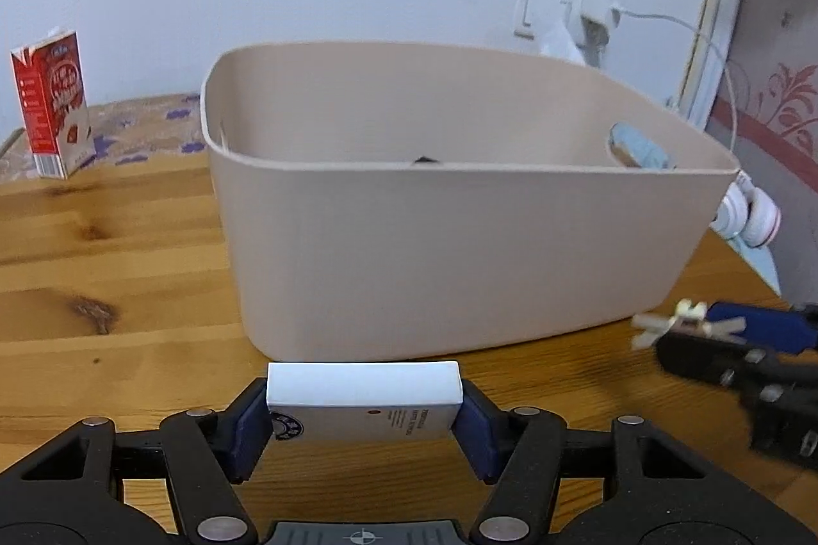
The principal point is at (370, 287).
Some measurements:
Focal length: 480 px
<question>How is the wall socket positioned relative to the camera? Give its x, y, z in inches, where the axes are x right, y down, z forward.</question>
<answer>(11.1, -15.1, 22.8)</answer>
